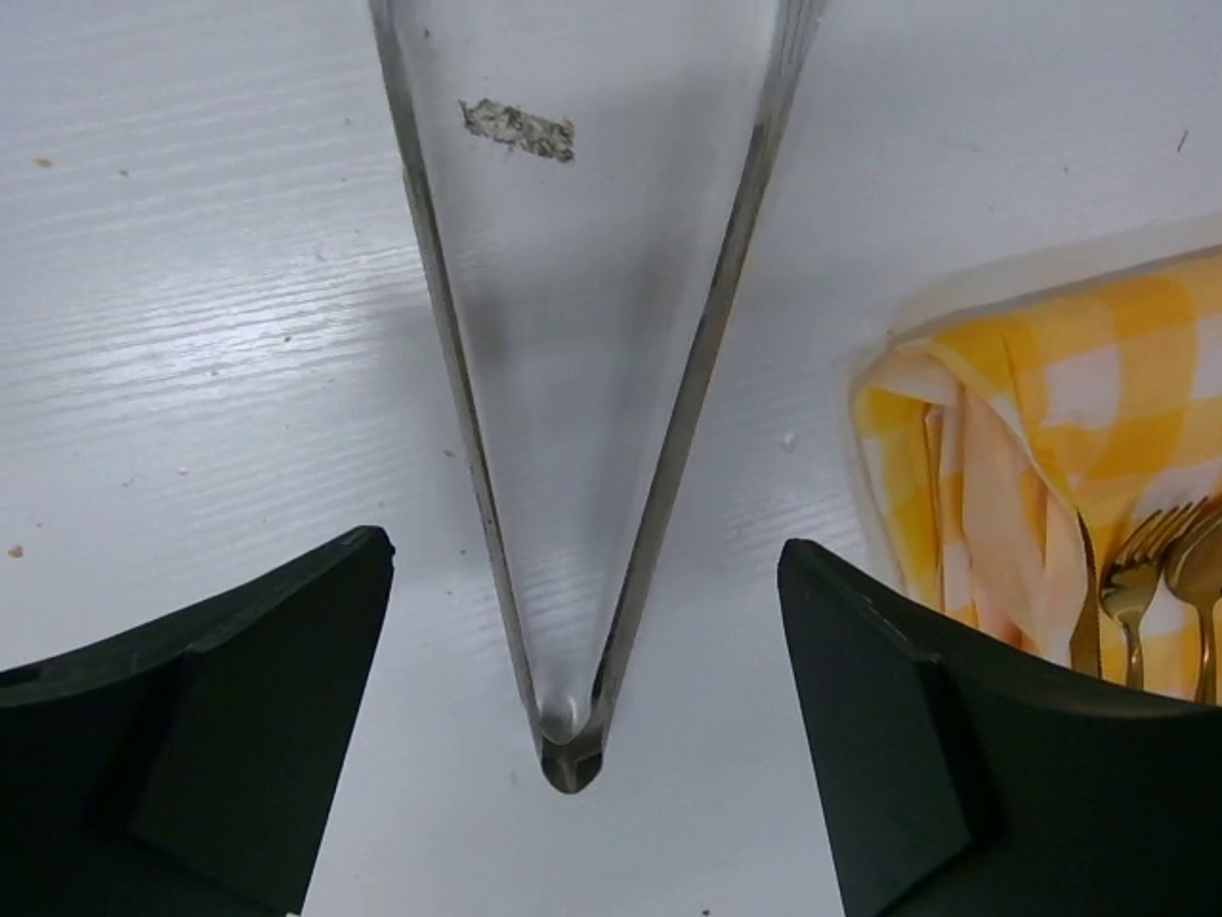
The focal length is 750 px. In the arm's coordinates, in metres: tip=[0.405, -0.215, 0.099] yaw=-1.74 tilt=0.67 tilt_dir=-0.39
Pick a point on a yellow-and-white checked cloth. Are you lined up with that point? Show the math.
Yellow-and-white checked cloth: at (1058, 409)
Going straight down, the gripper lands at: (547, 460)
Error right in the picture ≈ 0.144 m
Error up in the picture ≈ 0.018 m
Picture right, in the arm's axes = (cos(yaw), sin(yaw)) = (cos(-1.74), sin(-1.74)) = (-0.168, -0.986)
Picture up, in the arm's axes = (-sin(yaw), cos(yaw)) = (0.986, -0.168)
Move = error right × picture right + error up × picture up = 0.144 × (-0.168, -0.986) + 0.018 × (0.986, -0.168) = (-0.006, -0.145) m
Goal = tip + move = (0.405, -0.215) + (-0.006, -0.145) = (0.399, -0.360) m
Distance to move = √((-0.006)² + (-0.145)²) = 0.145 m
Lined up (within 0.02 m)? 0.145 ≥ 0.02, so no
